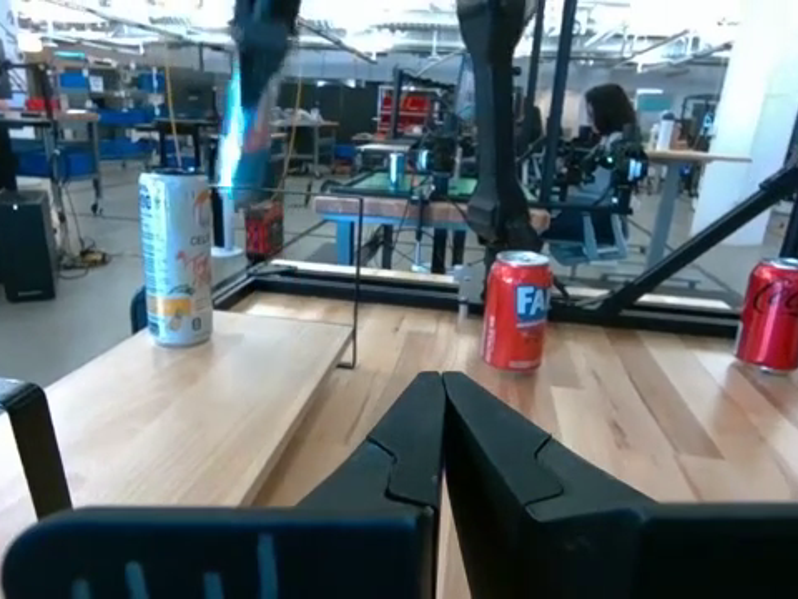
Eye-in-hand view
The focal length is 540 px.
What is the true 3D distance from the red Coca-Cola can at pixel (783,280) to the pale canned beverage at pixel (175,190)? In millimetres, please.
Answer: The distance from the red Coca-Cola can at pixel (783,280) to the pale canned beverage at pixel (175,190) is 625 millimetres.
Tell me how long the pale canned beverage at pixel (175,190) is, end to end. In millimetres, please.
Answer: At full length, the pale canned beverage at pixel (175,190) measures close to 154 millimetres.
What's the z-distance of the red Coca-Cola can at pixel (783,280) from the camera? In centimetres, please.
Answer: The range from the camera to the red Coca-Cola can at pixel (783,280) is 58.2 centimetres.
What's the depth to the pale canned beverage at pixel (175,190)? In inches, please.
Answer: The distance between the lens and the pale canned beverage at pixel (175,190) is 17.5 inches.
